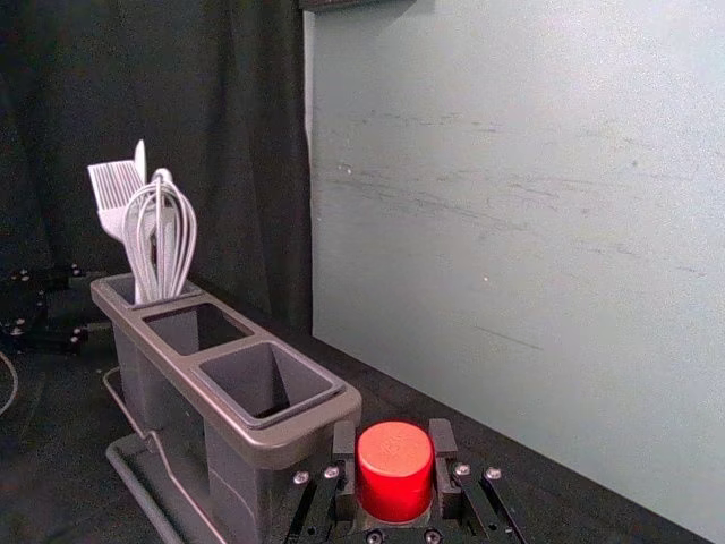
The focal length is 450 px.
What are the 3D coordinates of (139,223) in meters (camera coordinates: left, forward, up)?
(0.137, 0.274, 0.030)

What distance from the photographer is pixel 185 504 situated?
32.9cm

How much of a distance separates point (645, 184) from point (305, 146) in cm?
62.1

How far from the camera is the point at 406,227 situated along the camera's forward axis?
2.736ft

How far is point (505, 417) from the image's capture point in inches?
30.74

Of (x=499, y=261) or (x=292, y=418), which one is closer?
(x=292, y=418)

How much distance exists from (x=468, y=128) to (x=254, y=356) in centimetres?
58.1

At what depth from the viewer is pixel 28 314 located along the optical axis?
384mm

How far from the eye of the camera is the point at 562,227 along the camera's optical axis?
0.64 m

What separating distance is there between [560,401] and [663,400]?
0.471 feet

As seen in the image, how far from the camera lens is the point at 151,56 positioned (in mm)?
768

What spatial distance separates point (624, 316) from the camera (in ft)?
2.02

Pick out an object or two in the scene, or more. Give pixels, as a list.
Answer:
- red cap [395, 468]

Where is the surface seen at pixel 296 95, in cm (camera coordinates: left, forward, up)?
(13.2, 89.4, 35.7)

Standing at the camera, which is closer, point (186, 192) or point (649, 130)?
point (649, 130)

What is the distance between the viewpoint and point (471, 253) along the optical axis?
2.474 feet

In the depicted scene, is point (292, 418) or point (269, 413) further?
point (269, 413)

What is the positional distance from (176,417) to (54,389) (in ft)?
0.73
